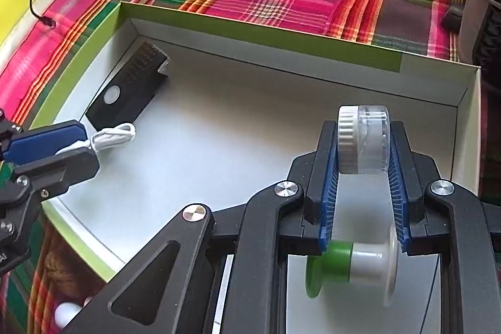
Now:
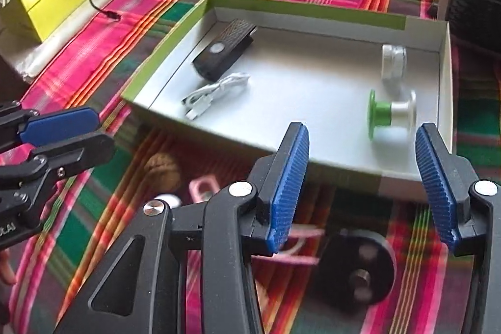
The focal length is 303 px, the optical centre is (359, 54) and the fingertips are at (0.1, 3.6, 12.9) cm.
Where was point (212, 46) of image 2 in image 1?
[108, 91]
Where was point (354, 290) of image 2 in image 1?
out of view
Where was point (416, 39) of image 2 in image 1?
[418, 86]
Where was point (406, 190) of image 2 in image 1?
out of view
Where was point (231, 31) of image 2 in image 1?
[135, 66]
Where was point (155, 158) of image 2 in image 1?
[49, 259]
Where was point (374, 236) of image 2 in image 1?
out of view
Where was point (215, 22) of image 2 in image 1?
[136, 37]
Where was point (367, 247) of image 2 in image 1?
out of view
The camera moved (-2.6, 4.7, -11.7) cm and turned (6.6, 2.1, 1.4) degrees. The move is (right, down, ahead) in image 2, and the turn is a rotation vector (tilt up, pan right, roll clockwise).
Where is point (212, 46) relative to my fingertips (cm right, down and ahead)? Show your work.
Same point in image 1: (108, 91)
Lens distortion: too large to triangulate
Depth by eye ≈ 24.0 cm
Right of the camera ≈ -12.7 cm
Down from the camera ≈ -0.7 cm
From the fingertips = (right, down, depth) - fingertips = (-12.7, -0.7, 24.0) - (0.1, 3.6, 12.9) = (-12.8, -4.3, 11.1) cm
Would the fingertips close on that exact spot? no
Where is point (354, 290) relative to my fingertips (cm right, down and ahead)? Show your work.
Same point in image 1: out of view, so can't triangulate
Depth by eye ≈ 12.2 cm
Right of the camera ≈ -0.3 cm
Down from the camera ≈ 12.3 cm
From the fingertips = (right, down, depth) - fingertips = (-0.3, 12.3, 12.2) - (0.1, 3.6, 12.9) = (-0.4, 8.7, -0.7) cm
Would the fingertips close on that exact spot? no
